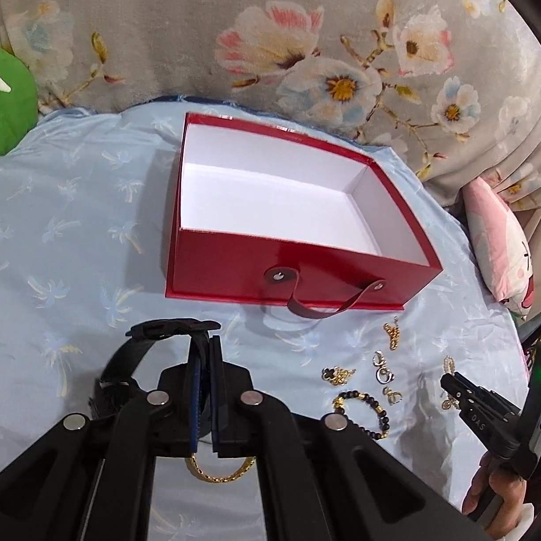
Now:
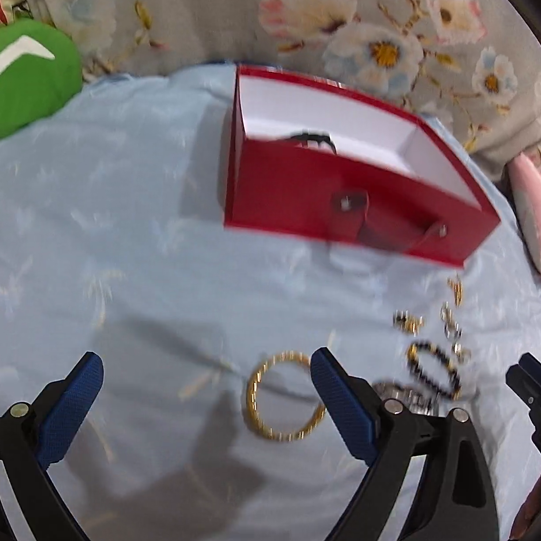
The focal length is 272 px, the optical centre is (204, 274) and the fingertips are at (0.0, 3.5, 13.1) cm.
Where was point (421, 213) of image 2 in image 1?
[356, 274]
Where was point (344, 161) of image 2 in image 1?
[276, 242]
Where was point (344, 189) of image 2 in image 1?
[277, 263]
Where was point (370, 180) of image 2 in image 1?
[303, 253]
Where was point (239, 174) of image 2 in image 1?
[177, 254]
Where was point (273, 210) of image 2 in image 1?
[210, 283]
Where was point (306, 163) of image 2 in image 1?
[240, 245]
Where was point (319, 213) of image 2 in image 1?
[255, 283]
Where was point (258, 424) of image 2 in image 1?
[199, 472]
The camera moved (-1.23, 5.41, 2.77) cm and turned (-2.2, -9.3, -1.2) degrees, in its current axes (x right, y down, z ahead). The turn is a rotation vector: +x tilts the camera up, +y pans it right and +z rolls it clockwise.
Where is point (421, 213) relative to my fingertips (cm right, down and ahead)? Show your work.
In image 1: (356, 274)
Lens distortion: too large to triangulate
Estimated depth: about 19.2 cm
Right of the camera: about 20.5 cm
Down from the camera: about -5.7 cm
From the fingertips = (right, down, depth) - fingertips = (20.5, -5.7, 19.2) - (0.0, 3.5, 13.1) = (20.5, -9.2, 6.1) cm
Between the fingers? no
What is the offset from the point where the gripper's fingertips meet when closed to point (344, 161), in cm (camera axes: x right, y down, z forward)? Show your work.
In image 1: (276, 242)
Lens distortion: too large to triangulate
Estimated depth: about 17.1 cm
Right of the camera: about 10.4 cm
Down from the camera: about -8.4 cm
From the fingertips = (right, down, depth) - fingertips = (10.4, -8.4, 17.1) - (0.0, 3.5, 13.1) = (10.4, -11.9, 4.0) cm
Between the fingers? no
